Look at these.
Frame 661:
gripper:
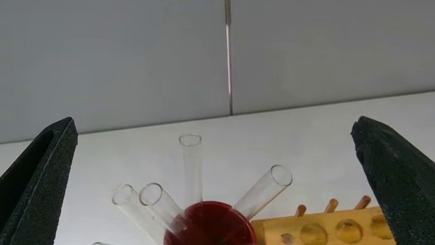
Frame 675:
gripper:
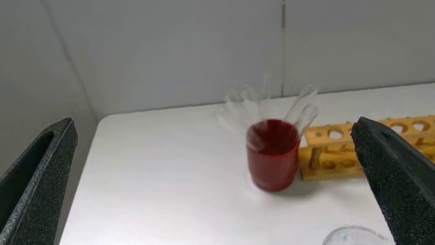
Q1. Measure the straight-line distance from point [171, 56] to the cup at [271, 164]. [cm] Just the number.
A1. 29.2

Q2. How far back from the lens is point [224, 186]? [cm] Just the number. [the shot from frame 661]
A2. 43.6

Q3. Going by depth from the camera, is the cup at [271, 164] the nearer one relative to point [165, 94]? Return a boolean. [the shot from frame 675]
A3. True

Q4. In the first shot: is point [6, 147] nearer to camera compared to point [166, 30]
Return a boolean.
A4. False

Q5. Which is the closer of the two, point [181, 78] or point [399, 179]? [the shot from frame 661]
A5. point [399, 179]

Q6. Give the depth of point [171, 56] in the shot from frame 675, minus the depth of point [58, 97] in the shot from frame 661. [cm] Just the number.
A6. 24.4

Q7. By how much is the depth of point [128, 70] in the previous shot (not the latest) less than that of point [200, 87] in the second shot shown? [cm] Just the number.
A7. 31.2

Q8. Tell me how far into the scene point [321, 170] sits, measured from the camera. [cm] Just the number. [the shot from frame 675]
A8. 57.7

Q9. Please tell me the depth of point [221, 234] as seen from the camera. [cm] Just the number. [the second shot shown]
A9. 52.9

